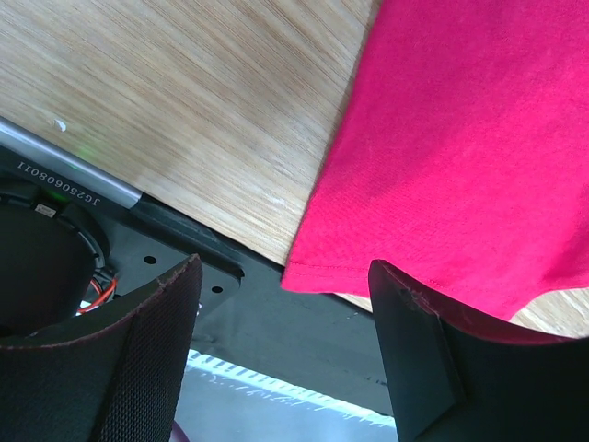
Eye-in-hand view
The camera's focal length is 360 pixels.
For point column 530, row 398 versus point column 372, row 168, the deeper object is point column 372, row 168.
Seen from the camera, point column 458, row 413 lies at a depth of 7.4 cm.
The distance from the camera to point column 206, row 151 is 15.4 cm.
